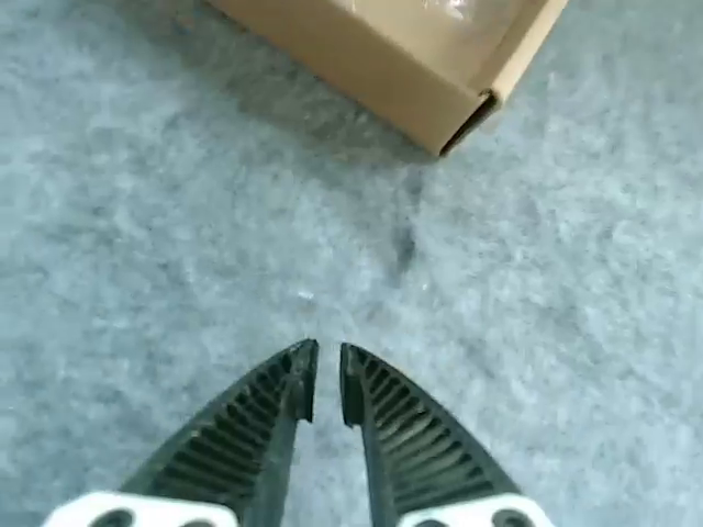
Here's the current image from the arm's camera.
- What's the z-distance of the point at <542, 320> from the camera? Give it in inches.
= 6.7
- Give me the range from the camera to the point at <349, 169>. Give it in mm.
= 168
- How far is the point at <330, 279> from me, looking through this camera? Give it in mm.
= 156
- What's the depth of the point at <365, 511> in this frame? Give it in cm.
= 14.1
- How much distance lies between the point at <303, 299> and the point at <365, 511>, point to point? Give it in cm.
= 6.3
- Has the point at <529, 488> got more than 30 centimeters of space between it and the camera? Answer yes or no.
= no
